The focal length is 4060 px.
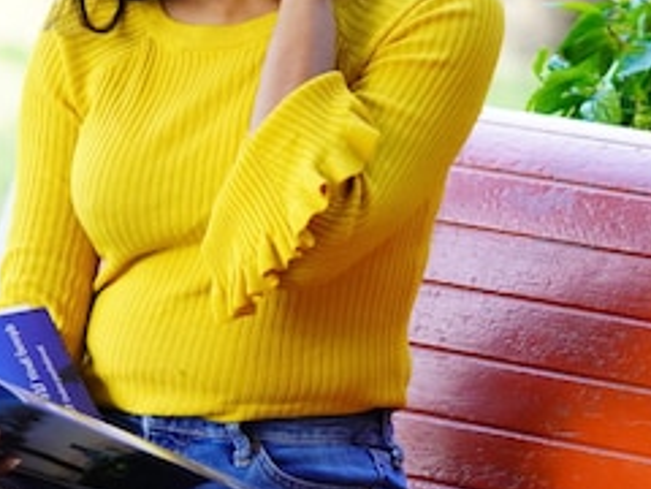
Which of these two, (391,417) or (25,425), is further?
(391,417)

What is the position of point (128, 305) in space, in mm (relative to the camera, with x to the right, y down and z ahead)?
(-204, 63, 4206)

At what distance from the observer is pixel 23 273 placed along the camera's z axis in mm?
4336

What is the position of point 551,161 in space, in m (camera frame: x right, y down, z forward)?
(0.25, -0.09, 4.46)

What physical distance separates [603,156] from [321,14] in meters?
0.54

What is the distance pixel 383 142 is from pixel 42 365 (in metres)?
0.45

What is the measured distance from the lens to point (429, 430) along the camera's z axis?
174 inches

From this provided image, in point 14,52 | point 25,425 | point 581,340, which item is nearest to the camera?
point 25,425

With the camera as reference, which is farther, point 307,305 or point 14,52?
point 14,52

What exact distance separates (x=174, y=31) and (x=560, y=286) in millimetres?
495

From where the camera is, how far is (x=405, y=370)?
13.5 ft

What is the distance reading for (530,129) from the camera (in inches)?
179

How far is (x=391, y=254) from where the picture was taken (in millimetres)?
4064

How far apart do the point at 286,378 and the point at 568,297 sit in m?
0.44

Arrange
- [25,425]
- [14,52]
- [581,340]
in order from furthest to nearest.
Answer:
1. [14,52]
2. [581,340]
3. [25,425]

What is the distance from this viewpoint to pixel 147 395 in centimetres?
413

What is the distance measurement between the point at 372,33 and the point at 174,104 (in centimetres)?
24

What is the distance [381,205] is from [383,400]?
26 cm

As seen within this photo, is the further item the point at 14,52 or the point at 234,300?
the point at 14,52

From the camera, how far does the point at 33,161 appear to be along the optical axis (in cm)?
443

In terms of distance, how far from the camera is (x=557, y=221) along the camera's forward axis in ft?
14.4

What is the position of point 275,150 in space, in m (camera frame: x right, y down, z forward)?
(-0.05, -0.09, 3.90)

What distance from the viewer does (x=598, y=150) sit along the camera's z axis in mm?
4441
